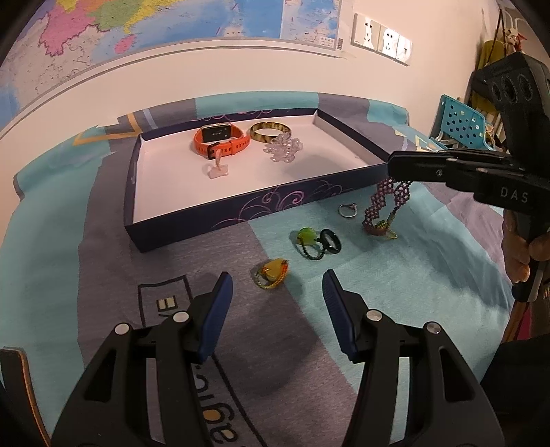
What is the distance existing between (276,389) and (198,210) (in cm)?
12.9

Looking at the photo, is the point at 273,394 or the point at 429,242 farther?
the point at 429,242

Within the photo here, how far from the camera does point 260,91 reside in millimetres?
350

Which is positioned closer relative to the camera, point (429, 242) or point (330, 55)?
point (429, 242)

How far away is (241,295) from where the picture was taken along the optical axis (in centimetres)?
13.3

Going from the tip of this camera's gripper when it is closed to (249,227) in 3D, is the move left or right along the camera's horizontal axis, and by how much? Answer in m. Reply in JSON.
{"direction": "left", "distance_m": 0.023}

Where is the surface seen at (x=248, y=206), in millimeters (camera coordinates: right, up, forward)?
(-23, 12, 165)

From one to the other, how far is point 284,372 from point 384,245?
13.5cm

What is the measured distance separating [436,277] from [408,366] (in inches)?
3.58

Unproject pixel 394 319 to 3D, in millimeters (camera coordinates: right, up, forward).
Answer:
(86, -72, 126)

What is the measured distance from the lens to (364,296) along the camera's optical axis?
0.456 feet

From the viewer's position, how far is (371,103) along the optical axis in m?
0.455

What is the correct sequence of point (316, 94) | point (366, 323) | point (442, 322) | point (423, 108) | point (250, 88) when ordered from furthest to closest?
point (423, 108), point (316, 94), point (250, 88), point (442, 322), point (366, 323)

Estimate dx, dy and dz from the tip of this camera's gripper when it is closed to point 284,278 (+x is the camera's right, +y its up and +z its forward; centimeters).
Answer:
(0.5, -0.5, 1.5)

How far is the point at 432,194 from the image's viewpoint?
0.243 m

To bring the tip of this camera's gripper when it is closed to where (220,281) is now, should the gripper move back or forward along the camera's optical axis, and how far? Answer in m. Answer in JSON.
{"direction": "back", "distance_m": 0.026}

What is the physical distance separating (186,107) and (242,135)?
0.471ft

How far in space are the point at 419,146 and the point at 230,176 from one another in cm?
41.4

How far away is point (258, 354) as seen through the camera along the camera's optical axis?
0.351ft

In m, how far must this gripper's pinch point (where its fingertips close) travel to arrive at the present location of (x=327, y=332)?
0.050

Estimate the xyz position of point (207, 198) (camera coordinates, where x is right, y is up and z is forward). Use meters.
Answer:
(-0.066, 0.022, 0.192)

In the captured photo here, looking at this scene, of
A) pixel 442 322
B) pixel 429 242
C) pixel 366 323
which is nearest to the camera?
pixel 366 323

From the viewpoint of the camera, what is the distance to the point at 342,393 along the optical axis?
91 mm

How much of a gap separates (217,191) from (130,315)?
137 millimetres

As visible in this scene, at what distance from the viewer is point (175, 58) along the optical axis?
240mm

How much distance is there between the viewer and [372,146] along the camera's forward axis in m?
0.259

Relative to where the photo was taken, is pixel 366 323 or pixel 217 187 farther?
pixel 217 187
